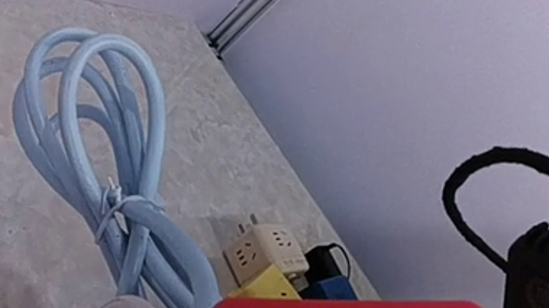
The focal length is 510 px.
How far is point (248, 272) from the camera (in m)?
0.500
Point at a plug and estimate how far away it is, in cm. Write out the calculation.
Position in the image: (262, 245)
Edge pixels: (230, 268), (293, 236)
Size in the image = √((293 − 230)² + (268 − 236)²) = 71 px
Actual size ≈ 7.3 cm
Distance = focal length × actual size / size in the image = 510 × 7.3 / 71 = 52.4 cm
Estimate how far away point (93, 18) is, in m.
0.570
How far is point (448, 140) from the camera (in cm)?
73.6
